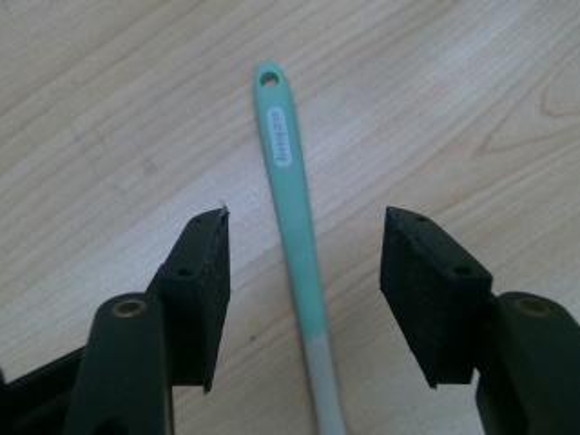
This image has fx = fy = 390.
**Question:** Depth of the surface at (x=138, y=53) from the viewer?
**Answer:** 16.7 cm

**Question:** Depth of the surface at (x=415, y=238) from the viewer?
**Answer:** 8.8 cm

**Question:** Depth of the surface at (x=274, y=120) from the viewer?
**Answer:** 15.6 cm

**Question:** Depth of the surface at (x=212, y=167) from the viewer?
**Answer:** 16.0 cm

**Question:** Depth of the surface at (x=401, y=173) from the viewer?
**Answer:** 15.8 cm

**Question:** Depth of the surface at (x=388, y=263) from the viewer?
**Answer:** 10.4 cm

